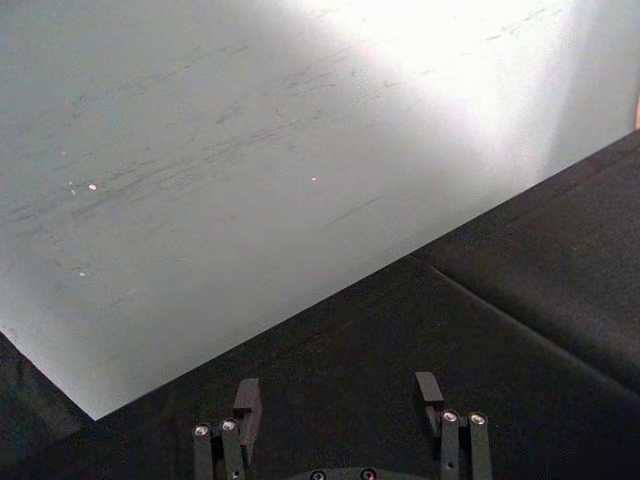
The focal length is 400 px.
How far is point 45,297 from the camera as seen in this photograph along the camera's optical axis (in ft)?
2.02

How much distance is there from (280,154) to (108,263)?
33.0cm

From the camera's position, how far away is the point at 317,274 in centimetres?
76.2

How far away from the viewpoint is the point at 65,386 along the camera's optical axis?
0.67 meters

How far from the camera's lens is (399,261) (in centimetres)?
43.9

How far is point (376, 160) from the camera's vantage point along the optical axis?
73.1 centimetres

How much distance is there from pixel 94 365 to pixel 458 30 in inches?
34.44

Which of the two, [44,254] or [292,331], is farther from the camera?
[44,254]

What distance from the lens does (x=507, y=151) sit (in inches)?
32.72

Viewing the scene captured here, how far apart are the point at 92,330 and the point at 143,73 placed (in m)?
0.42

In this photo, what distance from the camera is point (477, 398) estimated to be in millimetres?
269

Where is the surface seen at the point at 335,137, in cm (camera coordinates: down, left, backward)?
(-16.9, -2.4, -69.0)

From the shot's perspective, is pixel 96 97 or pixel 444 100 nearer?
pixel 96 97

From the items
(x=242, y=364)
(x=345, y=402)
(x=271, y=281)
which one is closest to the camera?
(x=345, y=402)

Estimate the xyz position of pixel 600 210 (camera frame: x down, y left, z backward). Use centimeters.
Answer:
(-2.4, -28.3, -39.6)

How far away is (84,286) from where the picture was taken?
0.63 metres

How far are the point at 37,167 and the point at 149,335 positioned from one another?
321 millimetres

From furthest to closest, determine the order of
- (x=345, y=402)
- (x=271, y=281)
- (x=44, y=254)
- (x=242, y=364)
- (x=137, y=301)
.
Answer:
(x=271, y=281) → (x=137, y=301) → (x=44, y=254) → (x=242, y=364) → (x=345, y=402)

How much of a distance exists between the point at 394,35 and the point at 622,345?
587mm

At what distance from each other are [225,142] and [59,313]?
0.38 metres

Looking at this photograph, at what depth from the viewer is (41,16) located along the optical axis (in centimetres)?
51.4

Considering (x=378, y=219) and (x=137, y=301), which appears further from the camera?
(x=378, y=219)

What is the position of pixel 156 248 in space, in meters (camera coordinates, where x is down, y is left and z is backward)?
(0.024, 0.272, -0.647)
